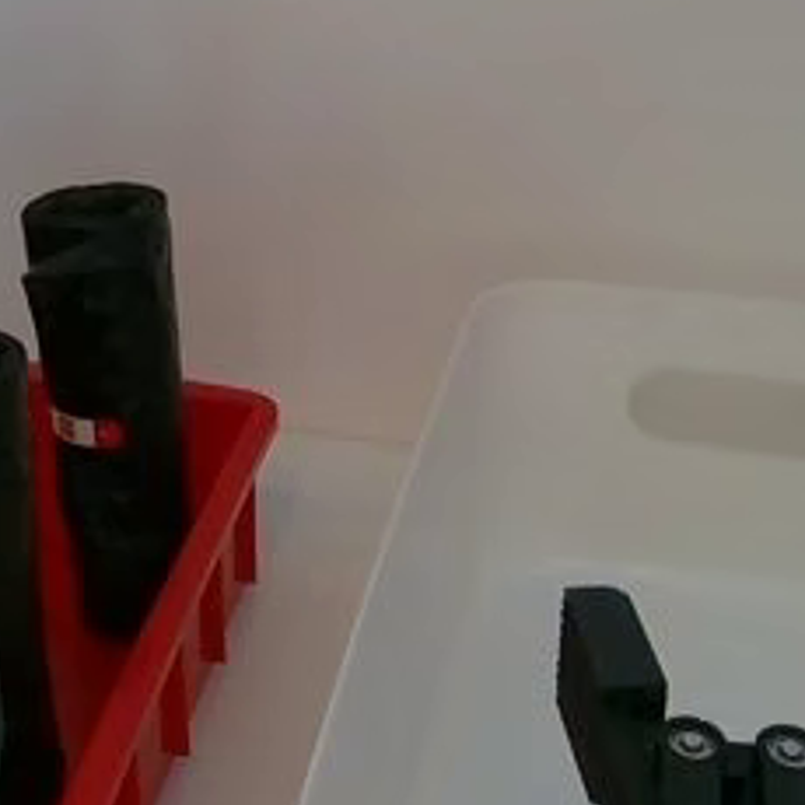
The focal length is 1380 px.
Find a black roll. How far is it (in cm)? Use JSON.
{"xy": [99, 243], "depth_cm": 42.7}
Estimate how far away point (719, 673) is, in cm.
46.6
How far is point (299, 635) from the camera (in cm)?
49.6
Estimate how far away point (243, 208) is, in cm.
59.9
